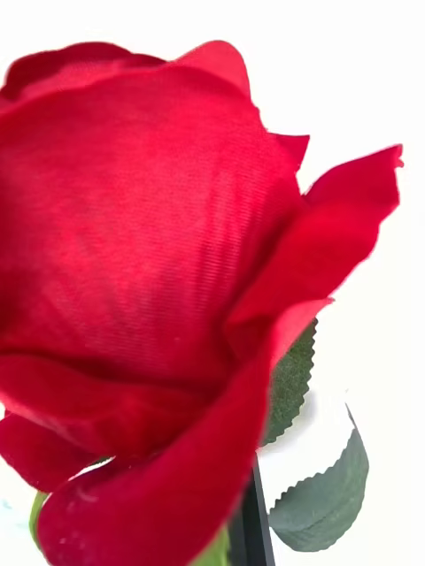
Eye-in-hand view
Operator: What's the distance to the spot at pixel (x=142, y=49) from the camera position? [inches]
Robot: It's about 4.8 inches away.
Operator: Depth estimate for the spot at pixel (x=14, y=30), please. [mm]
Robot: Roughly 125 millimetres.
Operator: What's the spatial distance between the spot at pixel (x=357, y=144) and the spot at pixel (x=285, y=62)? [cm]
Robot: That's roughly 3.7 centimetres.
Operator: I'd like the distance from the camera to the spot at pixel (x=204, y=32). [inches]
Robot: Maybe 4.7 inches.
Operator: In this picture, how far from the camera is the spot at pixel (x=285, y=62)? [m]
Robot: About 0.118 metres.
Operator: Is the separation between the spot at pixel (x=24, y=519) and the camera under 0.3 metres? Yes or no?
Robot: yes
